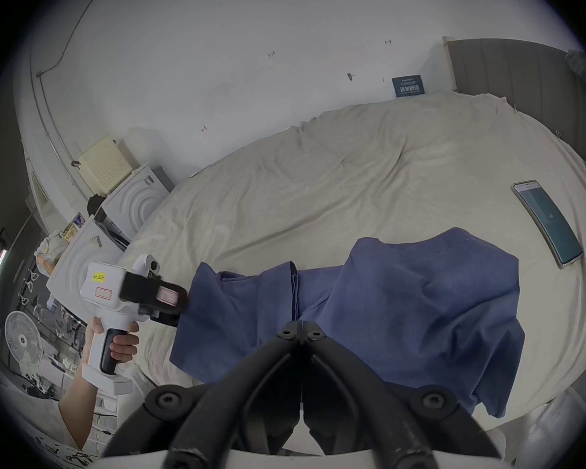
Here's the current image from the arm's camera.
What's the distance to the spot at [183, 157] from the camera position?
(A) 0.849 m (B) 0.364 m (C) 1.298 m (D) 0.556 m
C
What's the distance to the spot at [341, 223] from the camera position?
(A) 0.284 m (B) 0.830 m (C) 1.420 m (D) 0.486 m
A
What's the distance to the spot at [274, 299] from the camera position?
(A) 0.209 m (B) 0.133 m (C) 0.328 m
A
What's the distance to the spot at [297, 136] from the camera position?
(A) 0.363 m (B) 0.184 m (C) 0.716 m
C
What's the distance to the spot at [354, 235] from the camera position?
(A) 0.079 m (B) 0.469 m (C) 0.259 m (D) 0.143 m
C
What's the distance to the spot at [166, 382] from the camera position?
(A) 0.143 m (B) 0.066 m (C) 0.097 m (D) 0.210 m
D
